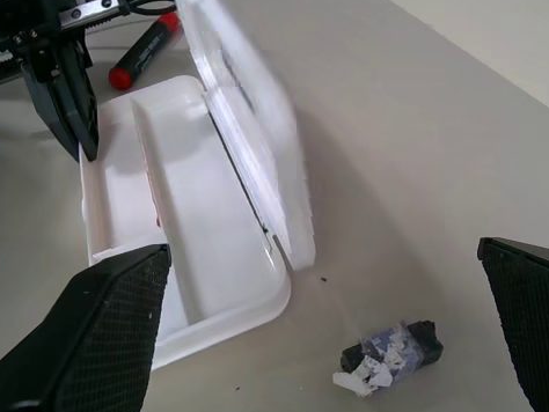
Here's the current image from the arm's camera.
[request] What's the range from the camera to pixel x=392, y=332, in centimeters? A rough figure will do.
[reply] 18 cm
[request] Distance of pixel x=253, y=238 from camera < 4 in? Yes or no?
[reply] no
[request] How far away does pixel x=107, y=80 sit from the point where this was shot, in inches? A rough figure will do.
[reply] 15 in
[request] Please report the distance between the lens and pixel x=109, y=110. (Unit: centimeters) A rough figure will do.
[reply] 32 cm
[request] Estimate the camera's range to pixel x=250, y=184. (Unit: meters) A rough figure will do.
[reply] 0.26 m
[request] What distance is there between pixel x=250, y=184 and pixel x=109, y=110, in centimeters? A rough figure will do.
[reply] 13 cm
